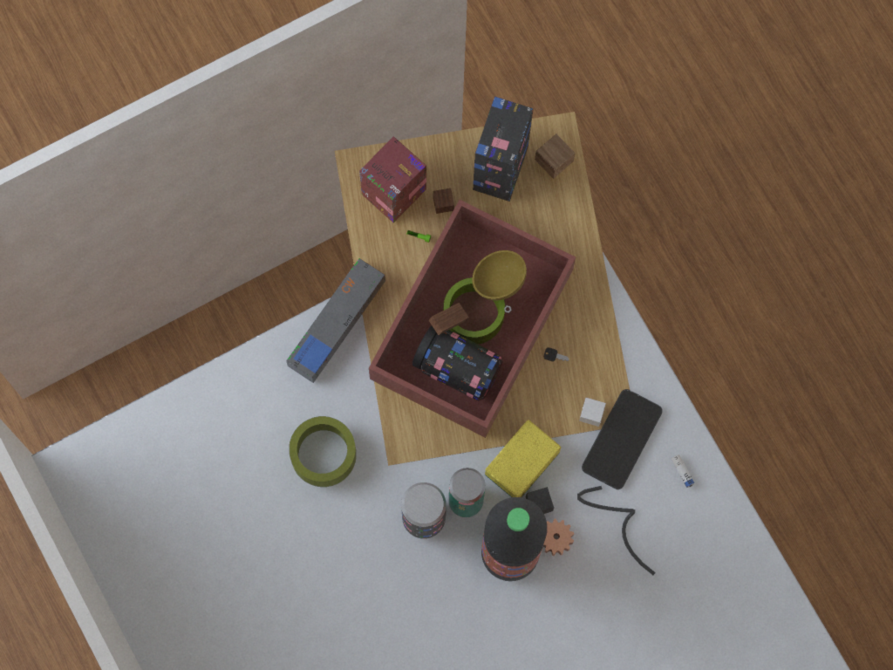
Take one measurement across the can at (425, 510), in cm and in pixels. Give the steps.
True size ≈ 6.5 cm
Endpoints: (401, 510), (446, 510)
Size in pixels = 446 − 401 = 45 px
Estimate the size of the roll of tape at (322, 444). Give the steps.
True size ≈ 10.6 cm
Endpoints: (322, 416), (322, 486)
Size in pixels = 486 − 416 = 70 px
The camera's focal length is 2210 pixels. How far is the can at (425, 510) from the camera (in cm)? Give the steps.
Distance from the camera = focal length × true size / size in pixels = 2210 × 6.5 / 45 = 319.2 cm
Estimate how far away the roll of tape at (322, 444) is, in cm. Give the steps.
Distance from the camera = focal length × true size / size in pixels = 2210 × 10.6 / 70 = 334.7 cm
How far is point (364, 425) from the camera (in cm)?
338.8
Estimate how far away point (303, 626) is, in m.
3.312
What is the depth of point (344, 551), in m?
3.340
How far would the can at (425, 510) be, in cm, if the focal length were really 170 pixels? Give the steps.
Distance from the camera = focal length × true size / size in pixels = 170 × 6.5 / 45 = 24.6 cm
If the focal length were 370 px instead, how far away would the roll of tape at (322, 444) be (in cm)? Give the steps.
Distance from the camera = focal length × true size / size in pixels = 370 × 10.6 / 70 = 56.0 cm
